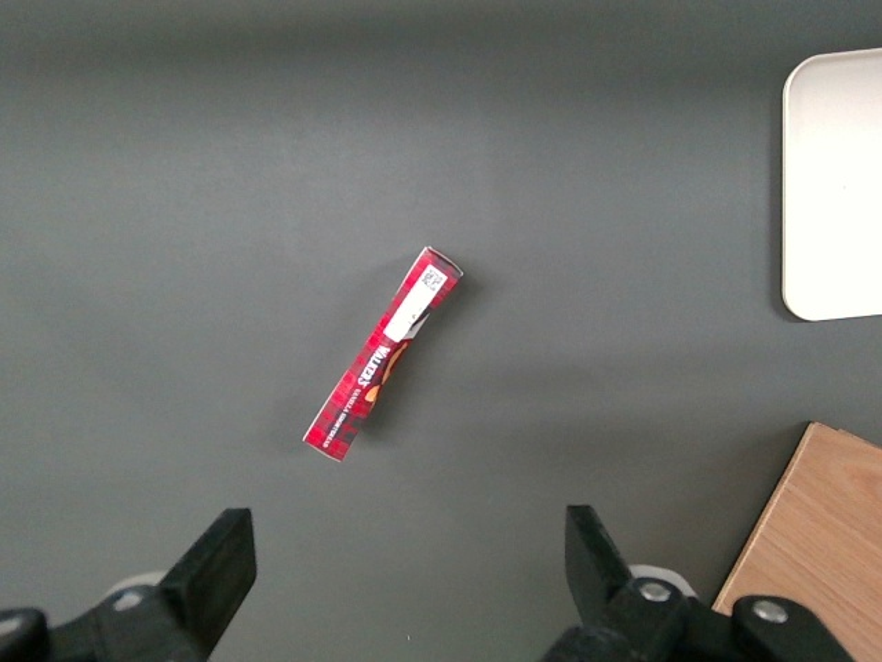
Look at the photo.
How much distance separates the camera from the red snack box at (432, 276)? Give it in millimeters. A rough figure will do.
~479 millimetres
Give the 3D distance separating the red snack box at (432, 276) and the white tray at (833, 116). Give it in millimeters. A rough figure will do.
~441 millimetres
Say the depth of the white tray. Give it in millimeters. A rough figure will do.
~537 millimetres
